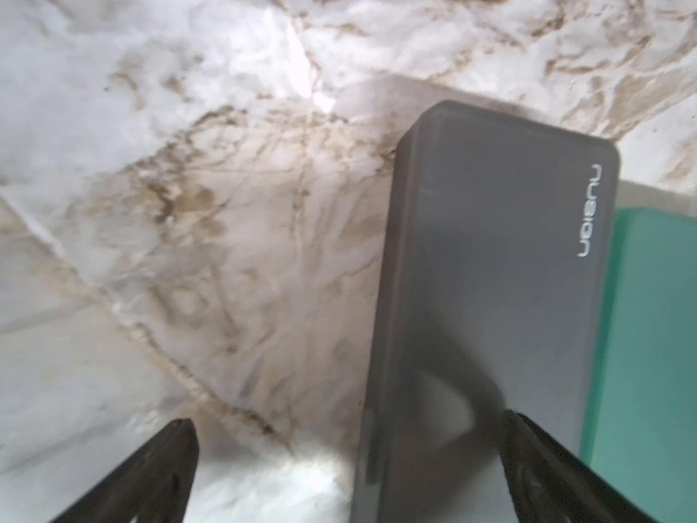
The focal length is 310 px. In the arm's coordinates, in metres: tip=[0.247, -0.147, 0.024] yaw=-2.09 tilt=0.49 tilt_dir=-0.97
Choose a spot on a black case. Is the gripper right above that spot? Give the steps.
Black case: pixel (497, 264)
Spot straight below the gripper: (337, 405)
Gap right in the picture ≈ 0.043 m
Gap up in the picture ≈ 0.048 m
Picture right, in the arm's axes = (cos(yaw), sin(yaw)) = (cos(-2.09), sin(-2.09)) = (-0.496, -0.868)
Picture up, in the arm's axes = (-sin(yaw), cos(yaw)) = (0.868, -0.496)
Move = gap right × picture right + gap up × picture up = 0.043 × (-0.496, -0.868) + 0.048 × (0.868, -0.496) = (0.020, -0.061) m
New position = tip + move = (0.247, -0.147) + (0.020, -0.061) = (0.267, -0.208) m
Length of the move = √(0.020² + (-0.061)²) = 0.064 m
Lined up (within 0.02 m)? 0.064 ≥ 0.02, so no
